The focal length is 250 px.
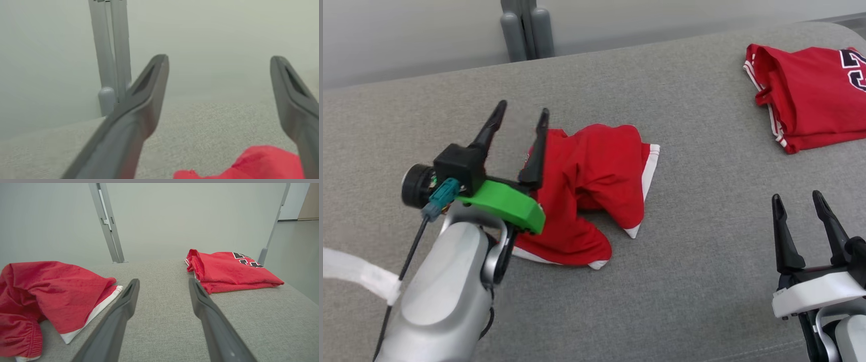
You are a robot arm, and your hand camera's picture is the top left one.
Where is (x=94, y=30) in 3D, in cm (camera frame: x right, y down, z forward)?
(-15.0, -14.0, 61.2)

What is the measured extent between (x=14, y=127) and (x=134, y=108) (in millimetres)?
690

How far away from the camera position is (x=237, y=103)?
15.83 inches

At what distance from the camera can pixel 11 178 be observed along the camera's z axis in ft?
1.02

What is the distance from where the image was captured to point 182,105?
410 mm

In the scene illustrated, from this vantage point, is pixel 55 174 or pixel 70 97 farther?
pixel 70 97

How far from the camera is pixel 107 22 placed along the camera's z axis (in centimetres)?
61.0

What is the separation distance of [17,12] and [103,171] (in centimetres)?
57.9

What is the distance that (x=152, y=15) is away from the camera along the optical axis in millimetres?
627

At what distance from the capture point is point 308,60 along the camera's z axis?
0.90 m

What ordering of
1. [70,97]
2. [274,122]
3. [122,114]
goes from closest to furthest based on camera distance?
[122,114] → [274,122] → [70,97]

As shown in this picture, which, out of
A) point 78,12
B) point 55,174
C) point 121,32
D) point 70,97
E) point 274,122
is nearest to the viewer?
point 55,174

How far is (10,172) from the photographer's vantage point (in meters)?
0.32

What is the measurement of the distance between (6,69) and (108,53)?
8.36 inches

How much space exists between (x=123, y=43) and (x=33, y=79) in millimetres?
215

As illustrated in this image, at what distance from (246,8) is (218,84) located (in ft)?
0.86

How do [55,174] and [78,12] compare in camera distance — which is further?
[78,12]

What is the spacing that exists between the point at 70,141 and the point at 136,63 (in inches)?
14.05

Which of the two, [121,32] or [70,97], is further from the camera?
[70,97]

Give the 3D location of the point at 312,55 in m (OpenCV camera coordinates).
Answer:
(0.604, -0.126, 0.889)

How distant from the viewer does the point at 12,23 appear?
0.56 meters

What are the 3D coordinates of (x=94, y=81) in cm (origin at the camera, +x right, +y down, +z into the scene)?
(-16.1, -2.2, 68.3)

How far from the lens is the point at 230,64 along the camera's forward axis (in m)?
0.79
